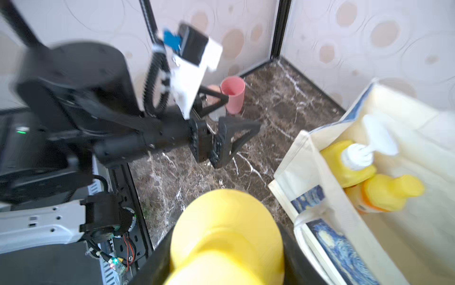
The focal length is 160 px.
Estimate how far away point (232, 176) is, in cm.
48.2
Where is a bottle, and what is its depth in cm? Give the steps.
Pixel: (383, 194)
Edges: (383, 175), (386, 211)
Apparent size = sqrt((386 - 383)^2 + (211 - 175)^2) = 36 px
Actual size ≈ 5.4 cm
Distance from the camera = focal length * actual size / apparent size = 160 * 5.4 / 36 = 24.0 cm
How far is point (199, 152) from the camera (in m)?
0.210
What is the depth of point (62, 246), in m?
0.430
